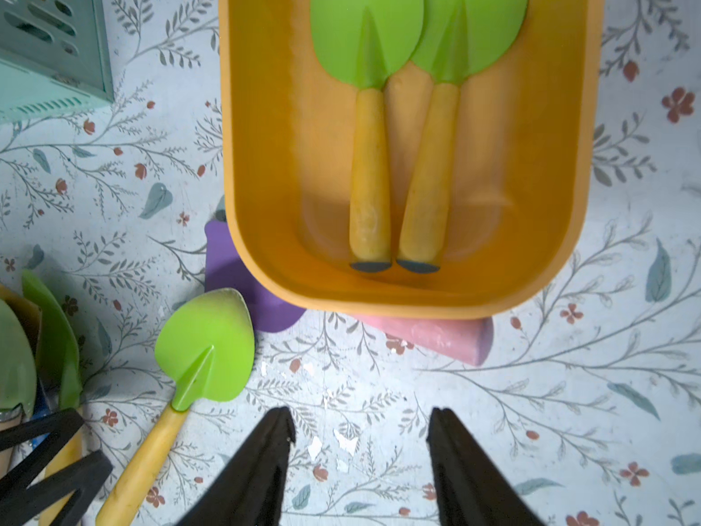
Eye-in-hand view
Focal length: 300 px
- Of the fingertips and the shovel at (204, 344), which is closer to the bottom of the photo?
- The fingertips are closer to the bottom edge than the shovel at (204, 344).
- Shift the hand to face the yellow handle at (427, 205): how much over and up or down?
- You'd go 1.3in to the right and 1.5in up.
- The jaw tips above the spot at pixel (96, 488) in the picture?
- Yes.
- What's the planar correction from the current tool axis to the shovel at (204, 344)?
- Move 4.8in to the left and 2.8in down.
